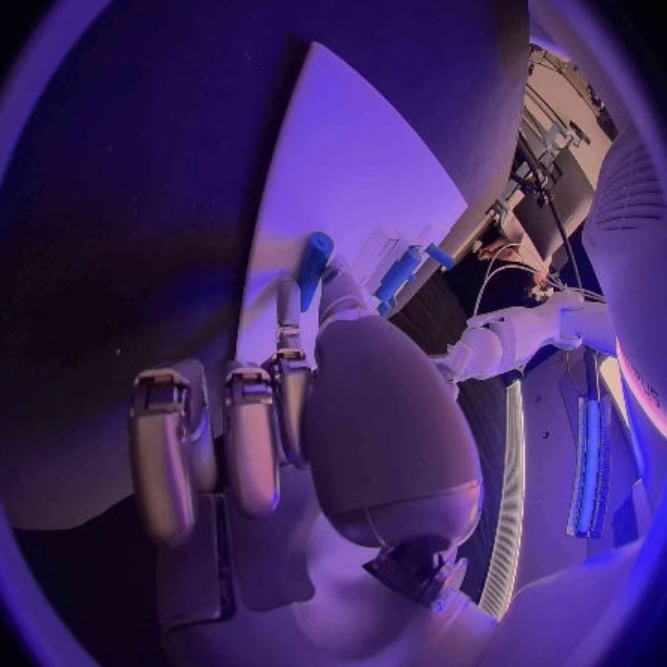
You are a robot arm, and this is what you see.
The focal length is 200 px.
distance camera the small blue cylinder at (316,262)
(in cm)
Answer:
11.4 cm, roughly.
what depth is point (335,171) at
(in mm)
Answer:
That's 88 mm.
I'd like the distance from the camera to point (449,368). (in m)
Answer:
Somewhere near 0.365 m.
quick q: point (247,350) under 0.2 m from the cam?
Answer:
yes
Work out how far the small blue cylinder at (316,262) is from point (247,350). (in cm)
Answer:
9.0 cm
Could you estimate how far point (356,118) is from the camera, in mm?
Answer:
It's about 70 mm away.
